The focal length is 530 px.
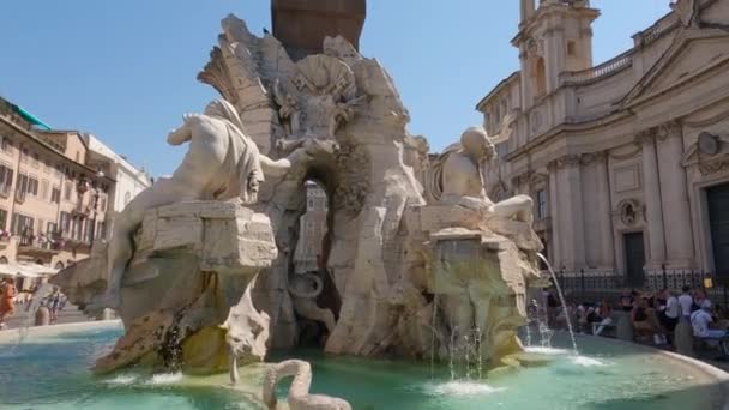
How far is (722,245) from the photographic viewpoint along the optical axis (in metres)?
19.8

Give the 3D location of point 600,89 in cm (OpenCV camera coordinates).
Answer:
(1198, -588, 2670)

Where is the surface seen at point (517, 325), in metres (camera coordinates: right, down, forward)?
(1.73, 1.36, 5.93)

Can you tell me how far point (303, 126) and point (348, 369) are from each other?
3.56 meters

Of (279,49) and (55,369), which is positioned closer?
(55,369)

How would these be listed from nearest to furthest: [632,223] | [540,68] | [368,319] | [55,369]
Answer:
[55,369] → [368,319] → [632,223] → [540,68]

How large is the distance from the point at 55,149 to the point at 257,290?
28139 millimetres

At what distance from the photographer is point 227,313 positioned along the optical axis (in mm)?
5449

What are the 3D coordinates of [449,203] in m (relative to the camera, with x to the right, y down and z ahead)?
(1.03, -0.02, 6.42)

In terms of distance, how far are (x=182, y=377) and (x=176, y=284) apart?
0.95 m

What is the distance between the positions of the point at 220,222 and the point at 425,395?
2.45 metres

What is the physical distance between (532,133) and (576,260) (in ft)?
28.5

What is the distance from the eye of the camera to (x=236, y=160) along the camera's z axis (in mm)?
5465

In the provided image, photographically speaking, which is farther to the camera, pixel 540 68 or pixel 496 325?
pixel 540 68

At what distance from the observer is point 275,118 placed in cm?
764

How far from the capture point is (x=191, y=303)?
5.59 m

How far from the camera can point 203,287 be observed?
570 cm

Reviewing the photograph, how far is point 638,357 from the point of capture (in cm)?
680

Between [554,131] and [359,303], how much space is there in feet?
76.3

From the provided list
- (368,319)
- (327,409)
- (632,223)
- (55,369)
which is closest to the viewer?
(327,409)

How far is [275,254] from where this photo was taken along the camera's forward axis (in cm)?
529

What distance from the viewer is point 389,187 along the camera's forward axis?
24.3 feet

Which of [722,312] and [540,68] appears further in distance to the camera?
[540,68]
